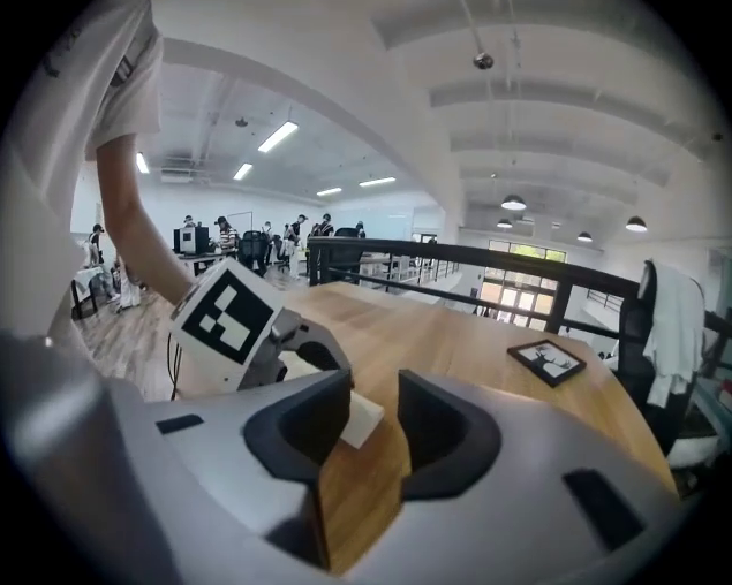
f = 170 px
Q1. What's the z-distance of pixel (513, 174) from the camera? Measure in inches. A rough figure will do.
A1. 127 in.

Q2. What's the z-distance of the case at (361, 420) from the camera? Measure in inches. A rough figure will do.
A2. 7 in.

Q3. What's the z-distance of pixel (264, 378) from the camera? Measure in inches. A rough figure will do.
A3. 5 in.

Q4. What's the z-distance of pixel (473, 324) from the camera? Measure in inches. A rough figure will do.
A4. 21 in.

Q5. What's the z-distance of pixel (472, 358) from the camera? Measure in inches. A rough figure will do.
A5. 14 in.

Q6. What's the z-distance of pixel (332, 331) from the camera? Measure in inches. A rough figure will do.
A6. 18 in.

